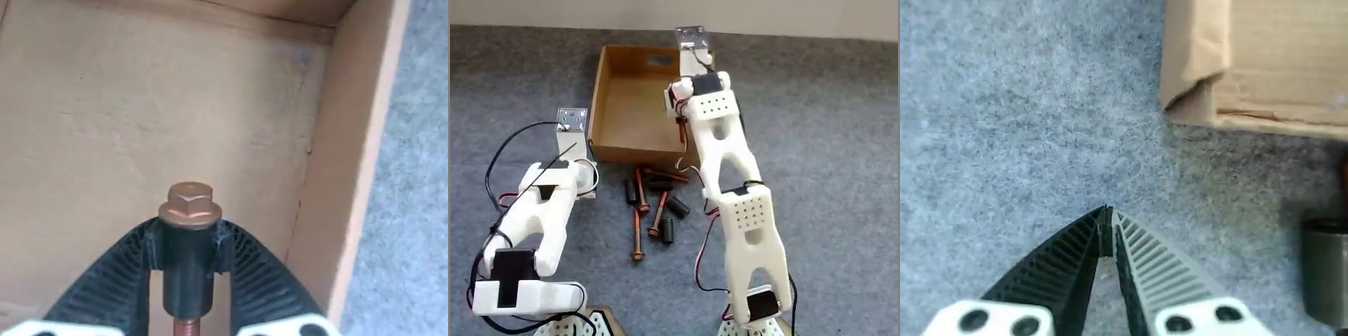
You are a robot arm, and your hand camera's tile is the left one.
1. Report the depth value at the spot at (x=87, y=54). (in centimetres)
19.9
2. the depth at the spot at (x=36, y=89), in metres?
0.198
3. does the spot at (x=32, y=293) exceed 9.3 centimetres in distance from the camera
yes
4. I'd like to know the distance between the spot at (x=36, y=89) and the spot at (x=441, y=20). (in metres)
0.232
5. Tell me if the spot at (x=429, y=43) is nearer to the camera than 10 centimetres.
no
